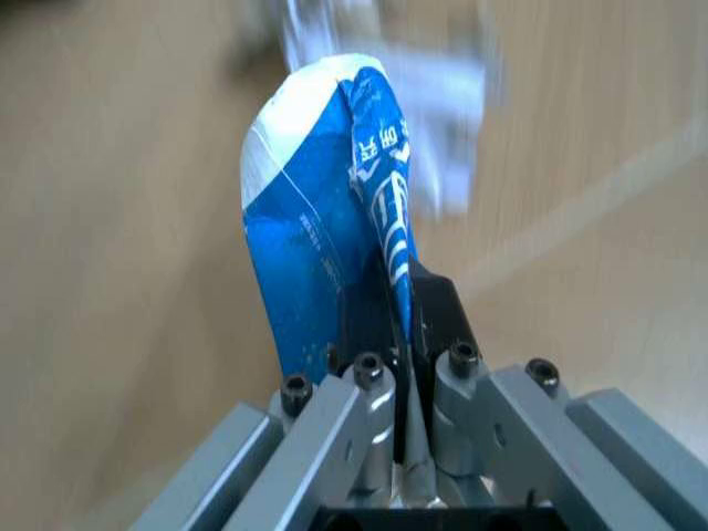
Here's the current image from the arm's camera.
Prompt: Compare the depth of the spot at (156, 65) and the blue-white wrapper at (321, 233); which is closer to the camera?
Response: The blue-white wrapper at (321, 233) is closer.

